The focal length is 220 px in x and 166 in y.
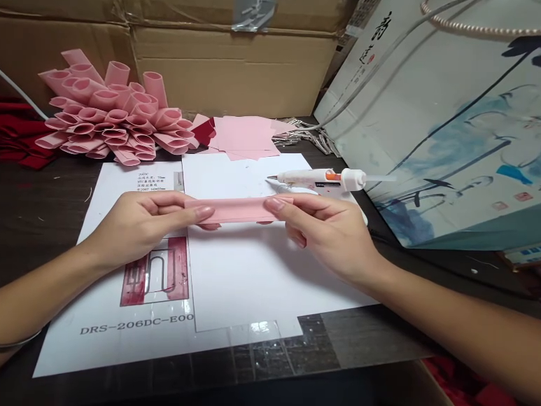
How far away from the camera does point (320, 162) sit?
0.410 m

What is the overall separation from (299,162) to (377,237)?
0.187 meters

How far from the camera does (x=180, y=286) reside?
214mm

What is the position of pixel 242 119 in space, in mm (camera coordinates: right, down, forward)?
(-51, -205, 400)

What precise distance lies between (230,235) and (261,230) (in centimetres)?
3.9

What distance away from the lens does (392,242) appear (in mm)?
315

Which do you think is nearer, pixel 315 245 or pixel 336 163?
pixel 315 245

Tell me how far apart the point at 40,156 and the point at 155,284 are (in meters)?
0.284

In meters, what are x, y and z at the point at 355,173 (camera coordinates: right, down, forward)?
(0.085, -0.041, 0.251)

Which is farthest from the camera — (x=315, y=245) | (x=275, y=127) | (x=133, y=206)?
(x=275, y=127)

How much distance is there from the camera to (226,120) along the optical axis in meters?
0.391

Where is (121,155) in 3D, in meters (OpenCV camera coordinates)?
(-0.202, -0.087, 0.268)

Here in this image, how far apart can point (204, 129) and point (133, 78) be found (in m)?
0.142

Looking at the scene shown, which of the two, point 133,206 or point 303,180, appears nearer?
point 133,206

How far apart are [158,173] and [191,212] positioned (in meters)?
0.161

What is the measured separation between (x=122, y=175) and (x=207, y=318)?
254 mm

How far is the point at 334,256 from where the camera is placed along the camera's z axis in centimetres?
19.9

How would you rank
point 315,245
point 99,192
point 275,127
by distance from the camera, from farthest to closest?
1. point 275,127
2. point 99,192
3. point 315,245

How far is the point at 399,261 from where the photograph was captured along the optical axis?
0.296 m

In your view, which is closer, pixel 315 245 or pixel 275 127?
pixel 315 245

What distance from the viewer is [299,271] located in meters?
0.257

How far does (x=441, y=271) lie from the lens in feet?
0.995

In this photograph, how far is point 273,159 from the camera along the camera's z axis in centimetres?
37.6
